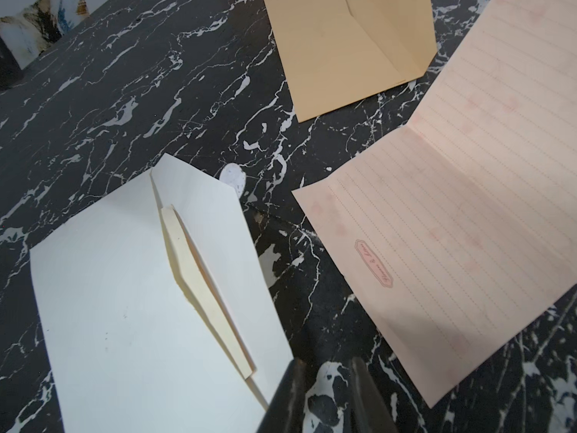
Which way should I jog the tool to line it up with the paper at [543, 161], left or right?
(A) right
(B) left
A
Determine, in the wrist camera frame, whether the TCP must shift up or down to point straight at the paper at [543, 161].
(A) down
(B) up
B
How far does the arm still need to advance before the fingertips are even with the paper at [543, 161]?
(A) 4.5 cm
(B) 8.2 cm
B
